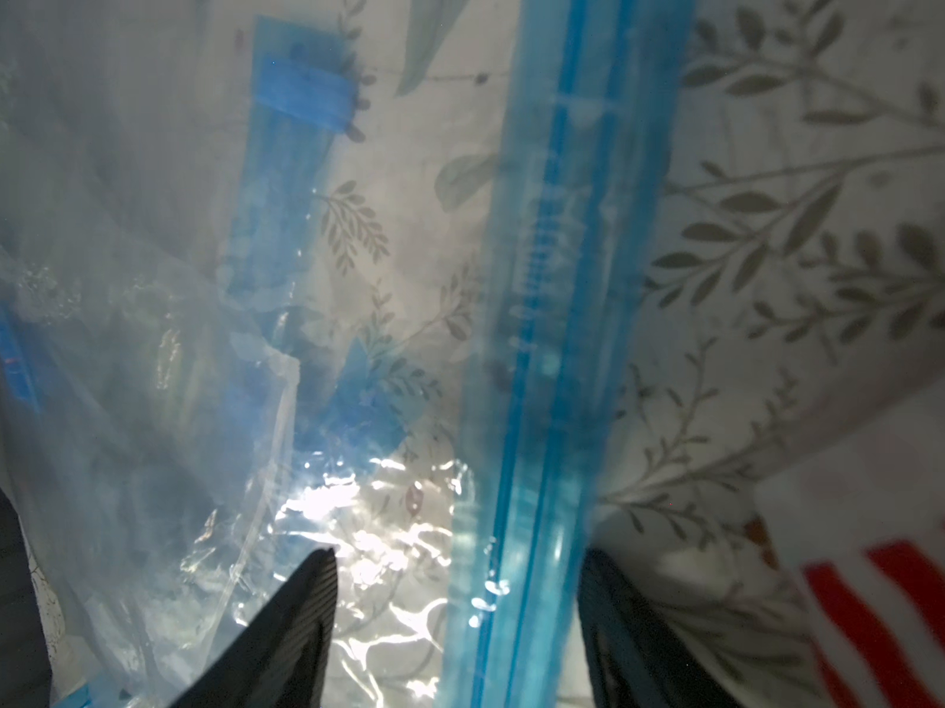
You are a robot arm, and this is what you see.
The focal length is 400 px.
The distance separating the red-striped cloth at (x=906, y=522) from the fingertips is 8.1cm.
